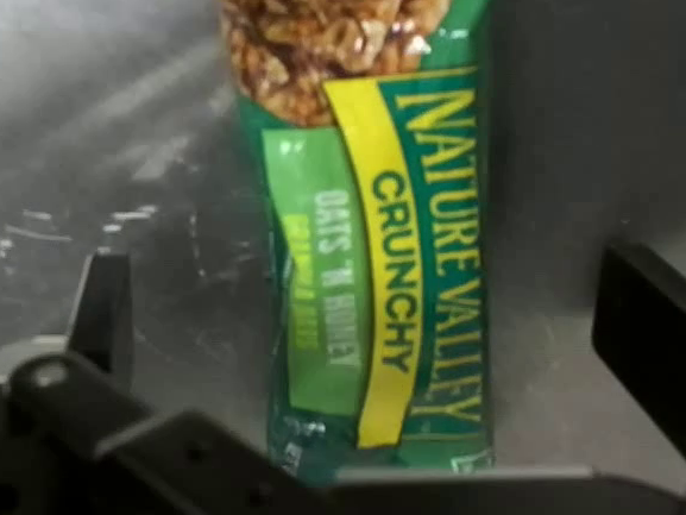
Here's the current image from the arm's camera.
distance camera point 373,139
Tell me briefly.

Looks like 5.4 inches.

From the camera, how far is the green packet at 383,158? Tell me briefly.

Depth: 5.5 inches.

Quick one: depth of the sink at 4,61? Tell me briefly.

6.1 inches, roughly.

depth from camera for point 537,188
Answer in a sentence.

I'd estimate 6.6 inches.

